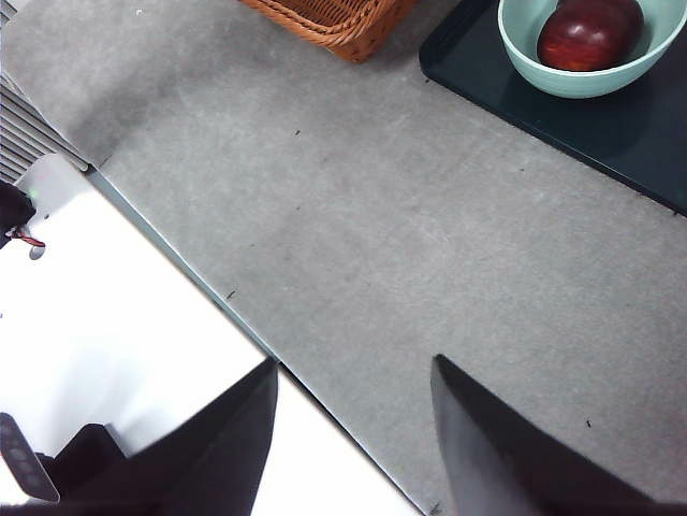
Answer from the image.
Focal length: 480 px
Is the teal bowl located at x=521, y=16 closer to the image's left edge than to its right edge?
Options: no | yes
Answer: no
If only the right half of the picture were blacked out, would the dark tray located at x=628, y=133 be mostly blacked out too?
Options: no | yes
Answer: yes
